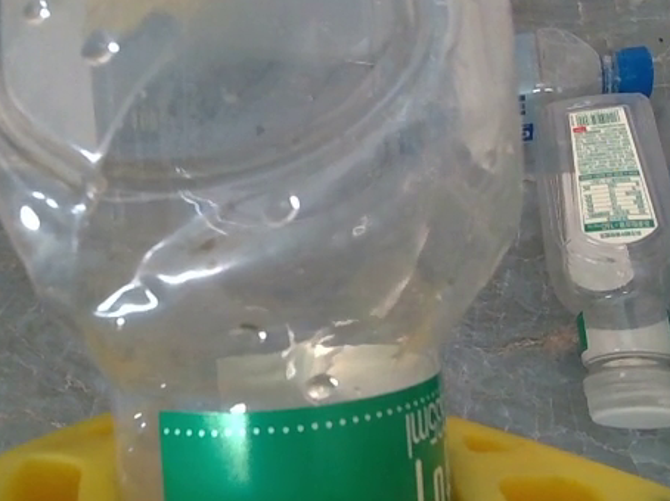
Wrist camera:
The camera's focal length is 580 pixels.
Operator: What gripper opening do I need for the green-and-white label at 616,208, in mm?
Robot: about 29 mm
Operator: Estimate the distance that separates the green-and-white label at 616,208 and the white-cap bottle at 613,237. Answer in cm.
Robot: about 1.5 cm
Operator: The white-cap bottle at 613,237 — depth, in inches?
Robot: about 10.3 in
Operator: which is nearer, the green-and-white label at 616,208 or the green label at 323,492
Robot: the green label
